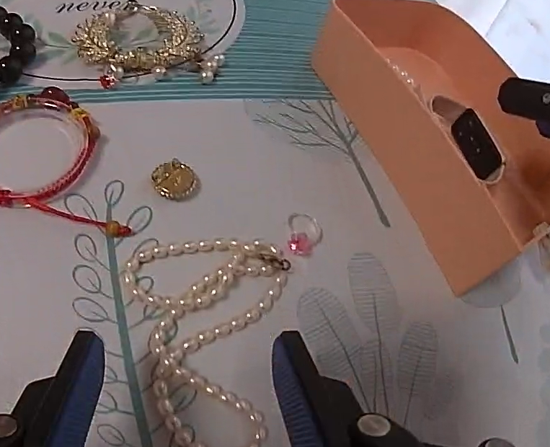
Q1. Which one is more in the foreground, the surface at (415, 388) or the surface at (148, 339)?
A1. the surface at (148, 339)

Q2. Which one is more in the foreground, the surface at (96, 272) or the surface at (305, 81)?
A2. the surface at (96, 272)

Q3. Which one is more in the foreground, the surface at (0, 179) or the surface at (78, 92)?
A3. the surface at (0, 179)

Q4. Give the depth of the surface at (168, 126) relative to the camera.
A4. ~0.211 m

